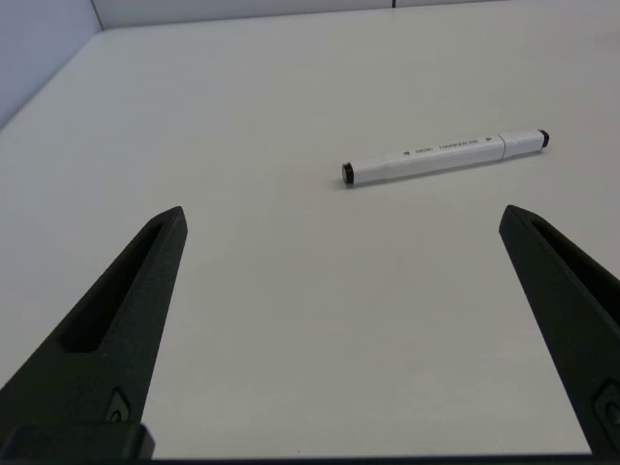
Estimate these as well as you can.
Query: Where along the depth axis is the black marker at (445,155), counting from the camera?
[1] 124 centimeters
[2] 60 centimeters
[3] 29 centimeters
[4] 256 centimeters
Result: 3
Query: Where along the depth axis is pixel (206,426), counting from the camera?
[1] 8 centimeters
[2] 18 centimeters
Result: 2
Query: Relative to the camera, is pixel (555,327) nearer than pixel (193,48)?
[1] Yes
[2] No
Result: 1
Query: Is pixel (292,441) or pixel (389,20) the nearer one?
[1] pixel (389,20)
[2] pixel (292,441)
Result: 2
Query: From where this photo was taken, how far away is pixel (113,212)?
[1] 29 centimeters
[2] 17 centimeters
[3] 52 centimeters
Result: 1
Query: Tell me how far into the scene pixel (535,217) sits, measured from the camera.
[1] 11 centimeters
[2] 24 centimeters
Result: 1
